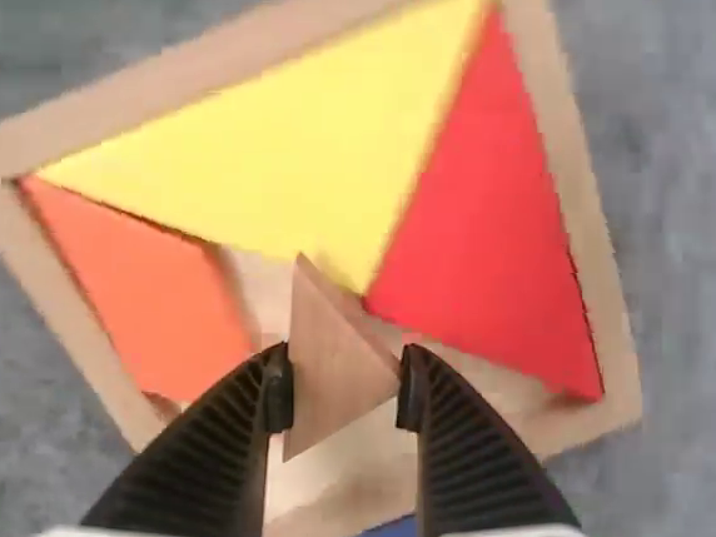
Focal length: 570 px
(1) Give me the depth of the big yellow triangle at <287, 173>. Give it in centimeters. A rough figure will do. Return JSON.
Solution: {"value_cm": 12}
(2) How far back from the lens is the red triangle at <487, 262>? Give it in centimeters. A rough figure will do. Return JSON.
Solution: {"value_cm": 13}
(3) depth from camera for the small plain wooden triangle at <332, 347>
Give it in centimeters. A rough figure will do. Return JSON.
Solution: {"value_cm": 11}
(4) Find the distance between point <535, 213> and the camera. Give it in centimeters. A rough figure will do. Return JSON.
Solution: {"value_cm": 13}
(5) What is the distance between the camera and the orange triangle at <137, 286>? Give it in centimeters. A rough figure will do. Return JSON.
Solution: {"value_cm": 12}
